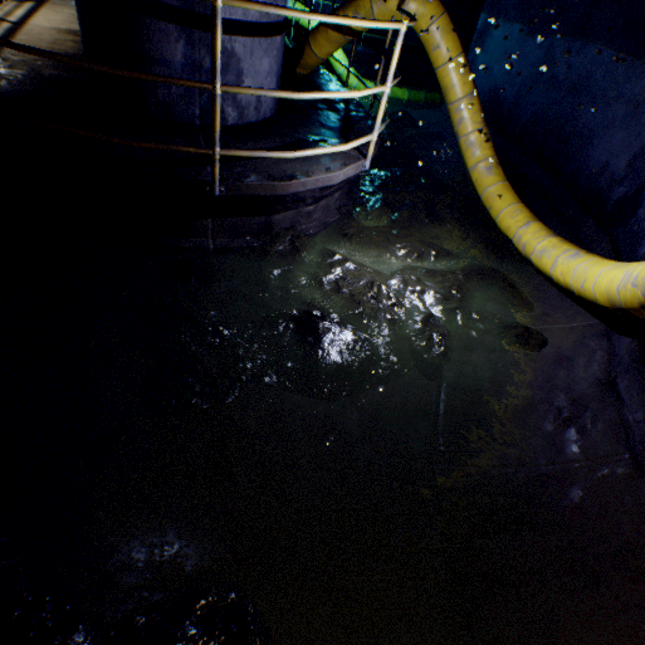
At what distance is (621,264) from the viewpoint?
3319 millimetres

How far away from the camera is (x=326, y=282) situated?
3.97m

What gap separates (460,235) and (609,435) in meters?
3.23

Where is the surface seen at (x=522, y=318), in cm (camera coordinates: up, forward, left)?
(3, 425, -211)

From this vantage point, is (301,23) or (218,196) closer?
(218,196)

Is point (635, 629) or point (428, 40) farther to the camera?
point (428, 40)

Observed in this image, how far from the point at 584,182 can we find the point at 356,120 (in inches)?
132

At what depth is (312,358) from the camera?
327cm

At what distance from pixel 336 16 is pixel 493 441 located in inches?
132

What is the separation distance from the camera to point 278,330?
3.43 m

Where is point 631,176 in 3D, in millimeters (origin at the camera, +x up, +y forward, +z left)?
(1738, 4897, -3713)

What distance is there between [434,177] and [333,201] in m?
2.38

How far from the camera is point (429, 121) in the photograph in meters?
9.14

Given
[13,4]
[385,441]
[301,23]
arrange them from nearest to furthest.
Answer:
[385,441]
[13,4]
[301,23]

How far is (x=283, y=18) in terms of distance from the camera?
175 inches

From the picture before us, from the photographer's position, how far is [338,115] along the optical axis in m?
5.63

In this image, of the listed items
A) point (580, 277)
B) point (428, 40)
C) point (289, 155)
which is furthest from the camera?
point (428, 40)

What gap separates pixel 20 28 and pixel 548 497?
8.46 meters

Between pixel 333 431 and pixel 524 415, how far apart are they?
155cm

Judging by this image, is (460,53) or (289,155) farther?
(460,53)

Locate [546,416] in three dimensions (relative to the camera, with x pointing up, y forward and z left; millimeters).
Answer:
(-751, 3159, -1765)

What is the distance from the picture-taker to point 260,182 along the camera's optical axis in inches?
141

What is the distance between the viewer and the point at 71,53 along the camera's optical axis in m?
5.36
